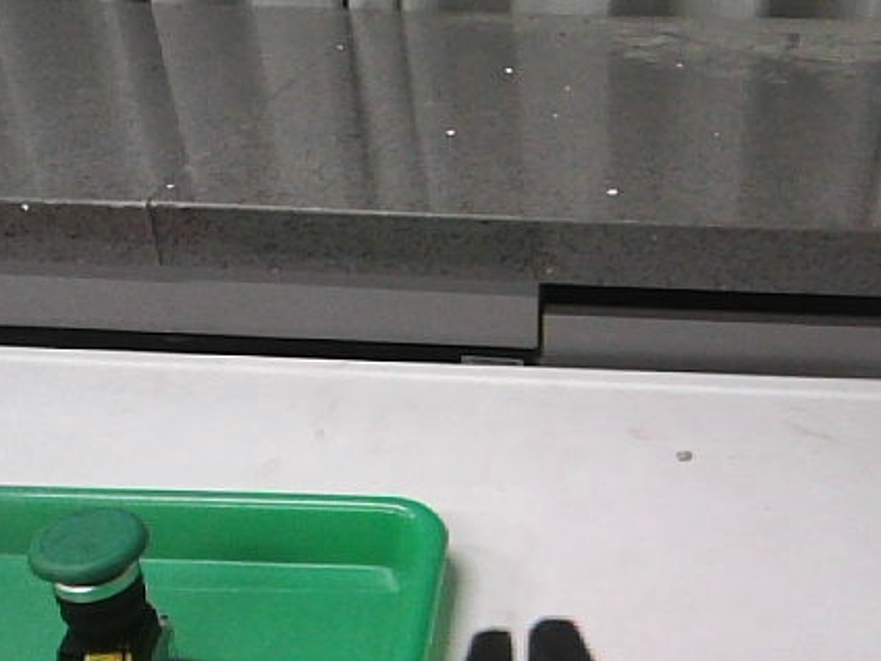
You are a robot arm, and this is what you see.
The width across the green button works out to 3.7 centimetres.
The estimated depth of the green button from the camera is 35.2 centimetres.
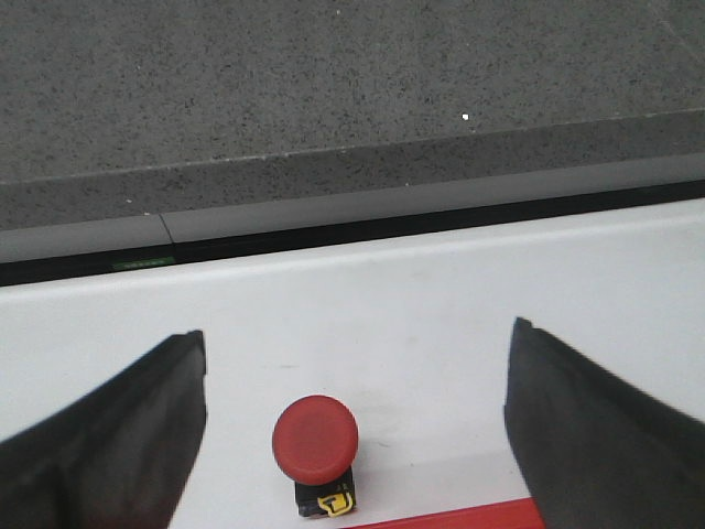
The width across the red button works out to 3.8 centimetres.
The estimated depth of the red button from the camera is 24.1 centimetres.
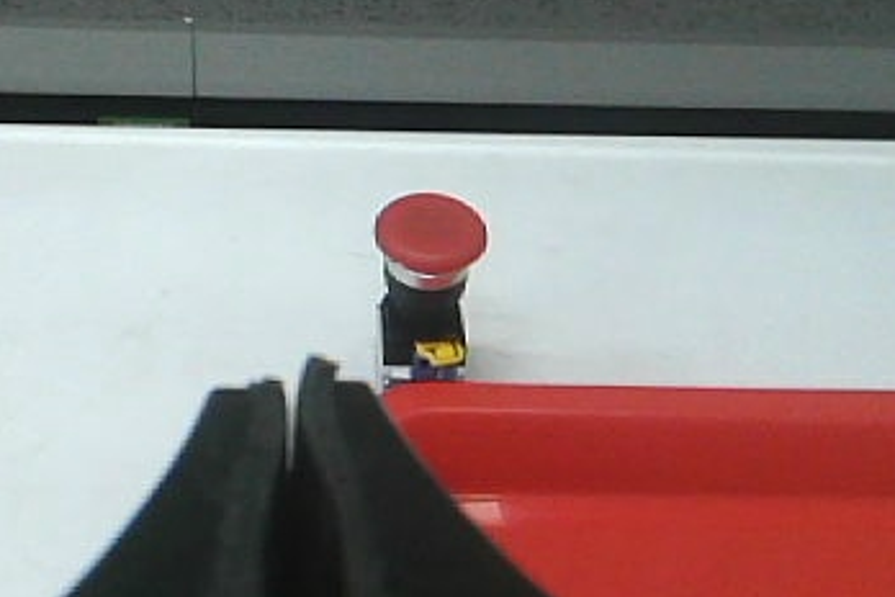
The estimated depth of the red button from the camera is 42.6 centimetres.
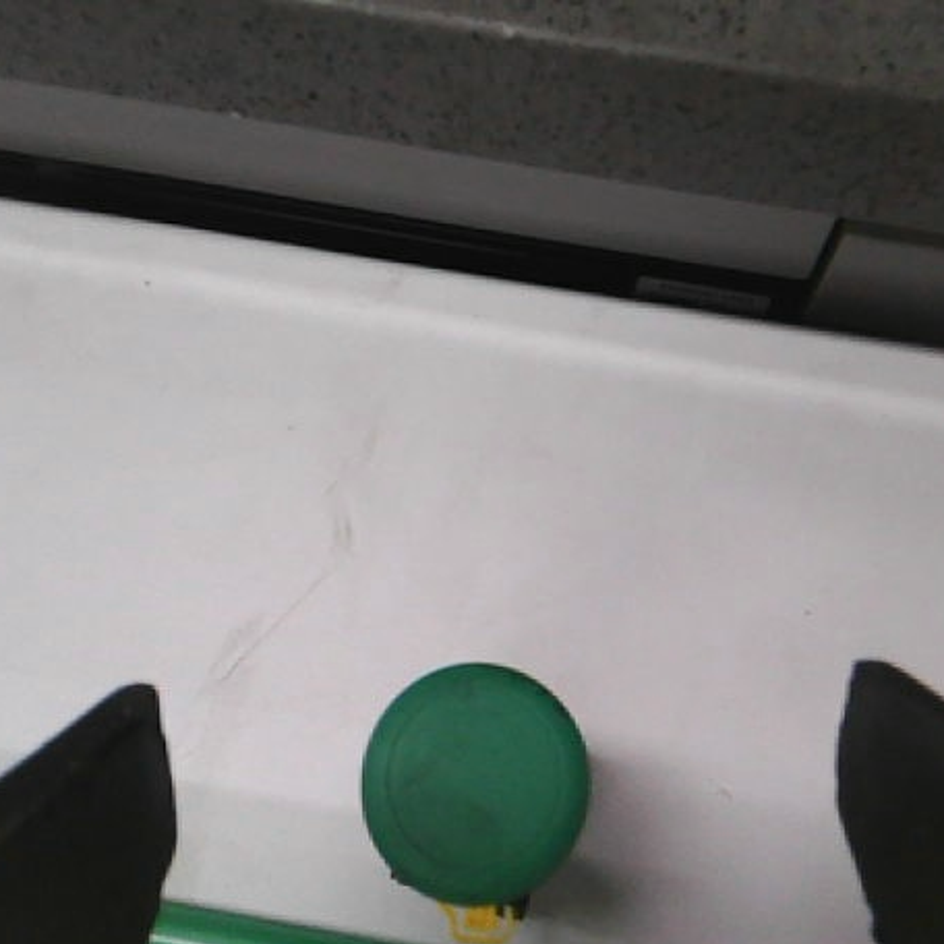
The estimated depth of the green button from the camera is 16.8 centimetres.
